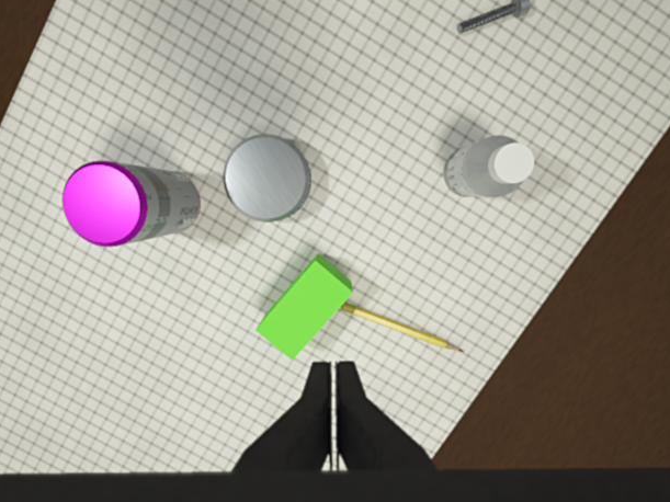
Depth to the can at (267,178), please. I'd estimate 37.0 centimetres.
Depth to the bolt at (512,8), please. I'd estimate 36.6 centimetres.
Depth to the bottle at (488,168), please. I'd estimate 30.8 centimetres.
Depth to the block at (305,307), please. I'd estimate 37.2 centimetres.
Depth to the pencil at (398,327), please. I'd estimate 41.5 centimetres.
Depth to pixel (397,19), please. I'd estimate 38.1 centimetres.
